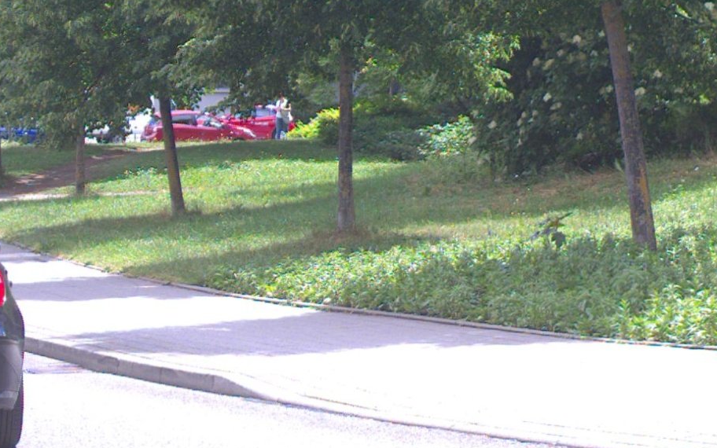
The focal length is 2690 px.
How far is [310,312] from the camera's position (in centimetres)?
2547

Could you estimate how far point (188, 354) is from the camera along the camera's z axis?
2045 cm

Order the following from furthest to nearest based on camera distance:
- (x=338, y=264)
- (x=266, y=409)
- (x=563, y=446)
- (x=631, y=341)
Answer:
(x=338, y=264) > (x=631, y=341) > (x=266, y=409) > (x=563, y=446)

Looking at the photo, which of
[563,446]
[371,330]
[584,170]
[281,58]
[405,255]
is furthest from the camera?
[584,170]

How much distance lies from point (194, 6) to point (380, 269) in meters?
6.38

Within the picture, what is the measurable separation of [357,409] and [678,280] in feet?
22.2

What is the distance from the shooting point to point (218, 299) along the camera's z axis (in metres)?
27.7

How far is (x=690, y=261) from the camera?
875 inches

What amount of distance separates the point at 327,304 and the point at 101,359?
5.52m

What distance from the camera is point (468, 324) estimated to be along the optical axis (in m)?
22.5

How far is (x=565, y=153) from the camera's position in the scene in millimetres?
38461

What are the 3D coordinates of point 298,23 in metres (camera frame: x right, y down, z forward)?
(-0.73, -2.41, 32.59)

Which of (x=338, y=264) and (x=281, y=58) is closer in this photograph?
(x=338, y=264)

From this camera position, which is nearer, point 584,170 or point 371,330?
point 371,330

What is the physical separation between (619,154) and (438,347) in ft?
66.0

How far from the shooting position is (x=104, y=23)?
38897 millimetres

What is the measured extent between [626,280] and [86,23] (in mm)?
18236

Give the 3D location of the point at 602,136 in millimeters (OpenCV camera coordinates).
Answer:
(3453, -1229, 38265)

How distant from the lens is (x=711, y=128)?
36.5m

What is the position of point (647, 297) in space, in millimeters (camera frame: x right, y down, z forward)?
(2291, 575, 21491)

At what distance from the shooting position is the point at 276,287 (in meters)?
27.4

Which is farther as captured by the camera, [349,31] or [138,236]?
[138,236]

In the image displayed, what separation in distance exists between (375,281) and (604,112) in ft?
43.0
